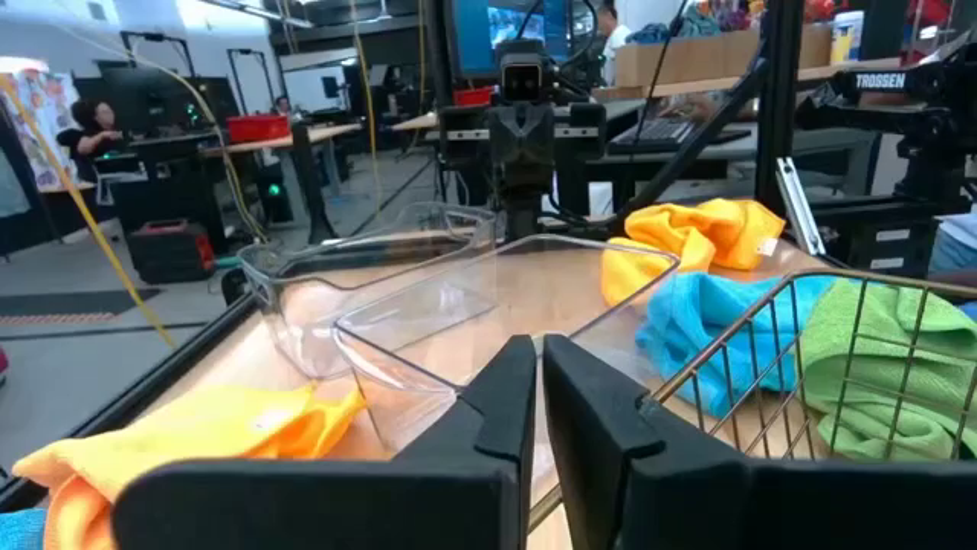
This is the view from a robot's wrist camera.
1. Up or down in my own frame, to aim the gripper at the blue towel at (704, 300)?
The gripper should go down.
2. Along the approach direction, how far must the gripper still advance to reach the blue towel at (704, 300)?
Approx. 307 mm.
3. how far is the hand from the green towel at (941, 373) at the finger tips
It's 345 mm.
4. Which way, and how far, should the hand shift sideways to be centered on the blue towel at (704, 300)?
It comes to 176 mm right.
